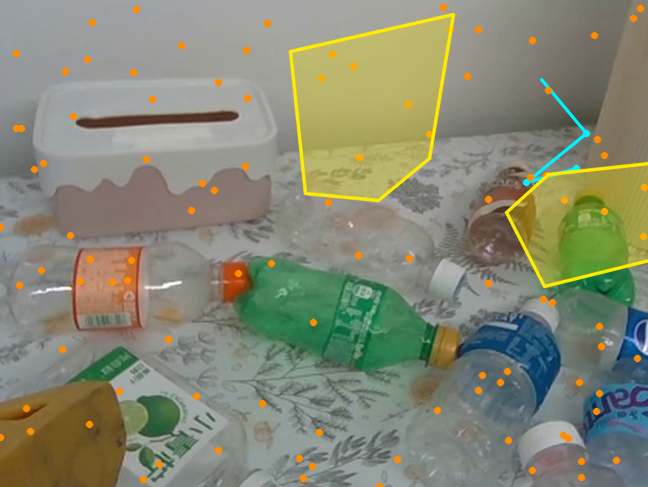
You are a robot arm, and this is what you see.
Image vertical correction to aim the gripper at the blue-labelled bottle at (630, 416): down
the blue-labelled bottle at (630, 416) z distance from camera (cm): 39.2
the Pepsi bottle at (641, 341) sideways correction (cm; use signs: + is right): 16.9
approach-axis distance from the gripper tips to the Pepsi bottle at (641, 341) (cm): 28.4
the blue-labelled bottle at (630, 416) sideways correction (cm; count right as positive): 14.3
